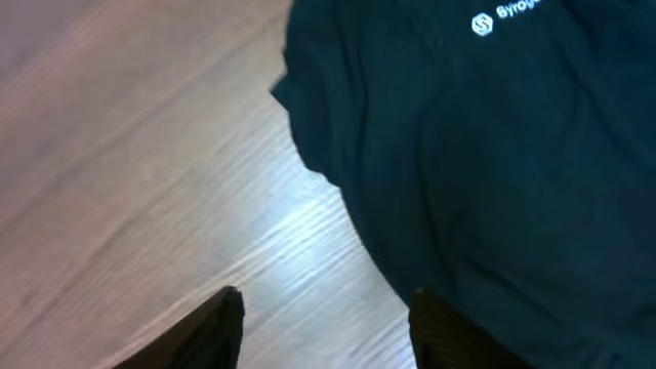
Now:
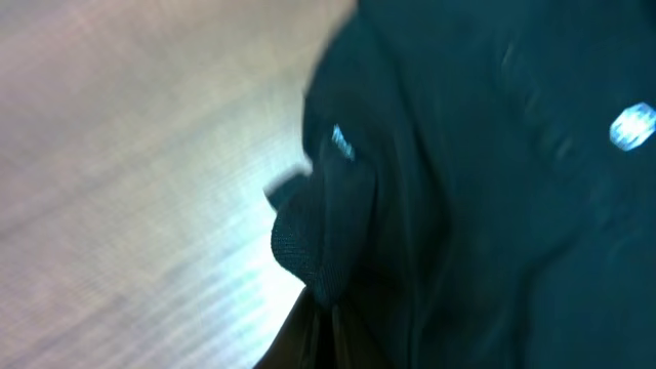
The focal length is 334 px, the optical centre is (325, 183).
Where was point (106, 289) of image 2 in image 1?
[183, 165]
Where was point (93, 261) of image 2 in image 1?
[172, 150]
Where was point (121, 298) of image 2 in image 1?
[193, 168]
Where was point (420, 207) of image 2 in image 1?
[359, 86]
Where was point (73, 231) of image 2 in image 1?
[156, 134]
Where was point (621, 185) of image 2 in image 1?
[473, 58]
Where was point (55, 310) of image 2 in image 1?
[155, 181]
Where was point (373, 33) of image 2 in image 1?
out of view
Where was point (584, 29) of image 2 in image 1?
out of view
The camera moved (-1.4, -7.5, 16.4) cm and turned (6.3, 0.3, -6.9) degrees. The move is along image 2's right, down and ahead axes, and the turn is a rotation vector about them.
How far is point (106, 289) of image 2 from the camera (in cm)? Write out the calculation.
Match in image 1: (183, 165)
Lens distortion: small
Without the rotation = (183, 165) rotated by (-6.3, -0.3, 6.9) degrees = (182, 185)
Disparity in y = 185 - 289 = -104 px
Pixels from centre = 185 - 183 = 2 px
Depth = (focal length * move down - pixels from centre * move ahead) / disparity = (334 * (-7.5) - 2 * 16.4) / (-104) = (-2505 - 32.8) / (-104) = -2537.8 / (-104) = 24.4 cm
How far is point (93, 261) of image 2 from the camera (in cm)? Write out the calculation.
Match in image 1: (172, 150)
Lens distortion: small
Without the rotation = (172, 150) rotated by (-6.3, -0.3, 6.9) degrees = (174, 169)
Disparity in y = 169 - 261 = -92 px
Pixels from centre = 169 - 183 = -14 px
Depth = (focal length * move down - pixels from centre * move ahead) / disparity = (334 * (-7.5) - (-14) * 16.4) / (-92) = (-2505 - (-229.6)) / (-92) = -2275.4 / (-92) = 24.7 cm
